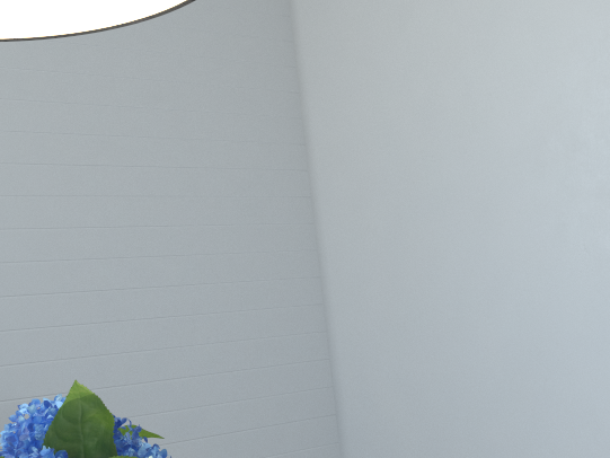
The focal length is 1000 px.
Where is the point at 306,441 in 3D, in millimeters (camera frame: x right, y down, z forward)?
(7, 1105, 5224)

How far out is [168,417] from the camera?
15.7ft

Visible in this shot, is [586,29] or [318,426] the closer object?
[586,29]

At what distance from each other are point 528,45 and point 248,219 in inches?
68.7

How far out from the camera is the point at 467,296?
4589 mm

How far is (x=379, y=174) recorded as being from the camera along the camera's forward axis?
199 inches

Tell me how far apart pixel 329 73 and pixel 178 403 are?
1899mm

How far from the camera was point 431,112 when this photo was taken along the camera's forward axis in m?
4.75

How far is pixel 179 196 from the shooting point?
5010 millimetres

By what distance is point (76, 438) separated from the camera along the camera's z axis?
1133mm

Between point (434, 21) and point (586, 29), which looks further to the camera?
point (434, 21)

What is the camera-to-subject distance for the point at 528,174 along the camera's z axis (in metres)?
4.29

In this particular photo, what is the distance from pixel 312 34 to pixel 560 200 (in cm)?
192

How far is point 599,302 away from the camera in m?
4.01

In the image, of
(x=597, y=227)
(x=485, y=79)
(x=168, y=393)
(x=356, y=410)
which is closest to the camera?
(x=597, y=227)

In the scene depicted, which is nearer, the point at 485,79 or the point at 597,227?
the point at 597,227

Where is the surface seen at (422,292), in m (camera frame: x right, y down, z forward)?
(0.57, 0.31, 4.82)

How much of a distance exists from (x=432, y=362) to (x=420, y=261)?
0.49 m

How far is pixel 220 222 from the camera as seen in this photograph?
16.8 feet

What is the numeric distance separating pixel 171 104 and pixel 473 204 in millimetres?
1616

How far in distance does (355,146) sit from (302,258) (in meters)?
0.69

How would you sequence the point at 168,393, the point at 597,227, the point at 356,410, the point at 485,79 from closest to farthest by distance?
the point at 597,227
the point at 485,79
the point at 168,393
the point at 356,410

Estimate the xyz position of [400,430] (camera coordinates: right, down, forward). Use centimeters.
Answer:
(48, 100, 496)
